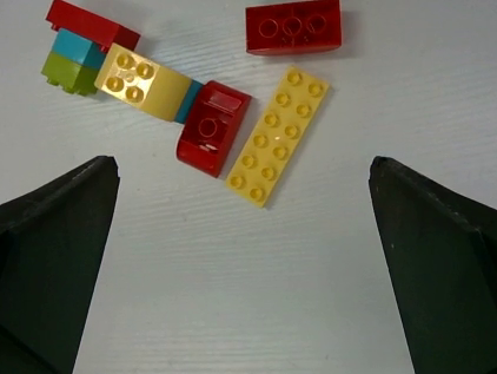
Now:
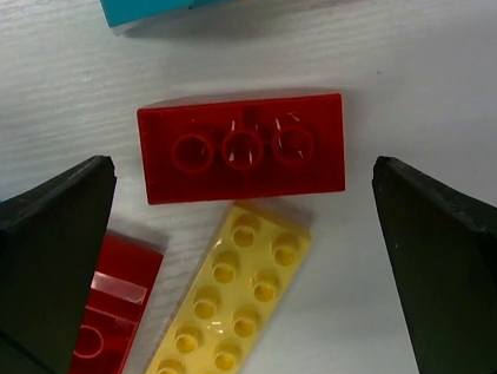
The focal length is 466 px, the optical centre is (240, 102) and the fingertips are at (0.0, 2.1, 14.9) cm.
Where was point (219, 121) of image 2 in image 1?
[281, 12]
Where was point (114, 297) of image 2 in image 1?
[224, 104]
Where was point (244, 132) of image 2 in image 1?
[293, 18]
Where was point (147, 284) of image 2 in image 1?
[241, 100]
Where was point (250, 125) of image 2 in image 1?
[296, 14]
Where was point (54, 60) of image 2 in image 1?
[211, 2]
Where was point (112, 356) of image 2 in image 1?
[219, 137]
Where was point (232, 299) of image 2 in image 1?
[285, 116]
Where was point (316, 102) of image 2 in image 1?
[327, 2]
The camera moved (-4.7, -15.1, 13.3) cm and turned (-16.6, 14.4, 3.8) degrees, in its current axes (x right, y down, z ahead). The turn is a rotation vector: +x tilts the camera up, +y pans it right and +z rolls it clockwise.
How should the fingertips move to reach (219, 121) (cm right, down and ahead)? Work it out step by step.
Match in image 1: (281, 12)
Lens distortion: small
Without the rotation = (281, 12) rotated by (16.6, -14.4, -3.8) degrees = (149, -142)
Shift in y = -142 - 121 = -263 px
Pixels from centre = -142 - 102 = -244 px
Depth = (focal length · move down - pixels from centre · move ahead) / shift = (466 · (-15.1) - (-244) · 13.3) / (-263) = (-7036.6 - (-3245.2)) / (-263) = -3791.4 / (-263) = 14.4 cm
Right of the camera = (x - centre x) · depth / focal length = (219 - 240) · 14.4 / 466 = -0.6 cm
Down from the camera = (y - centre y) · depth / focal length = (121 - 102) · 14.4 / 466 = 0.6 cm
Offset = (right, down, depth) - fingertips = (-0.6, 0.6, 14.4) - (0.0, 2.1, 14.9) = (-0.6, -1.5, -0.5) cm
Between the fingers? maybe
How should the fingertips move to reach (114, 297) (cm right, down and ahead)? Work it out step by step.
Match in image 1: (224, 104)
Lens distortion: small
Without the rotation = (224, 104) rotated by (16.6, -14.4, -3.8) degrees = (94, -33)
Shift in y = -33 - 297 = -330 px
Pixels from centre = -33 - 102 = -135 px
Depth = (focal length · move down - pixels from centre · move ahead) / shift = (466 · (-15.1) - (-135) · 13.3) / (-330) = (-7036.6 - (-1795.5)) / (-330) = -5241.1 / (-330) = 15.9 cm
Right of the camera = (x - centre x) · depth / focal length = (114 - 240) · 15.9 / 466 = -4.3 cm
Down from the camera = (y - centre y) · depth / focal length = (297 - 102) · 15.9 / 466 = 6.7 cm
Offset = (right, down, depth) - fingertips = (-4.3, 6.7, 15.9) - (0.0, 2.1, 14.9) = (-4.3, 4.6, 1.0) cm
Between the fingers? no
